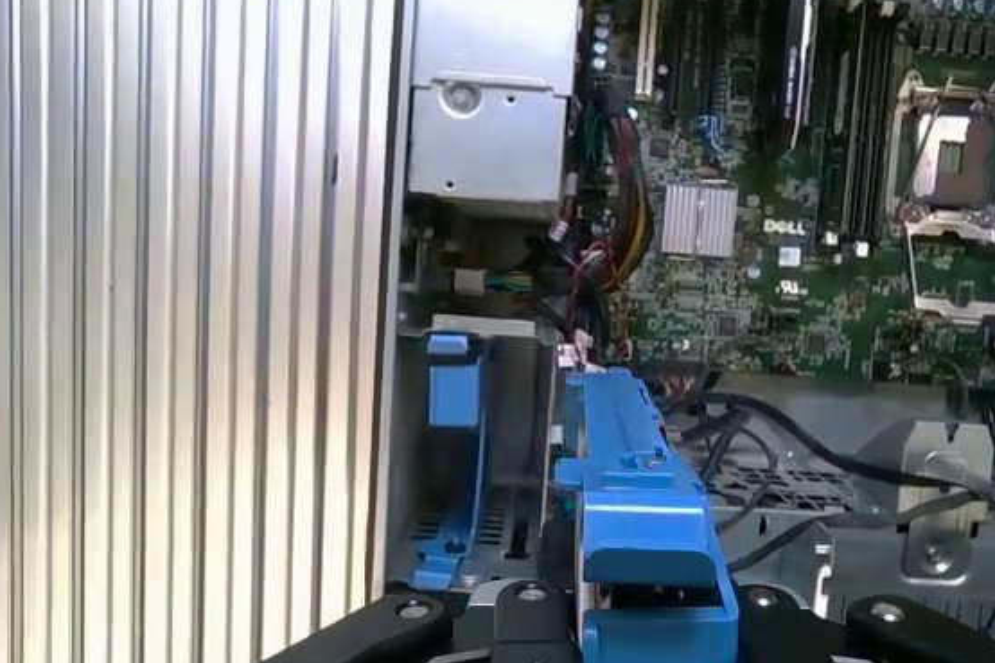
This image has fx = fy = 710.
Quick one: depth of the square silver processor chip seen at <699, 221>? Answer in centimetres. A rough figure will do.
45 cm.
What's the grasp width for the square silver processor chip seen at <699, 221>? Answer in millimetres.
45 mm.
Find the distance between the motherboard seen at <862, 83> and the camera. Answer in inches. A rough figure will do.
17 in.
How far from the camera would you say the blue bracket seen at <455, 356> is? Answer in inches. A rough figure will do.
12 in.
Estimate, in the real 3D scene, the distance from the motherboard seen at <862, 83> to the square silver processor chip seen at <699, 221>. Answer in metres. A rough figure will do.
0.13 m.
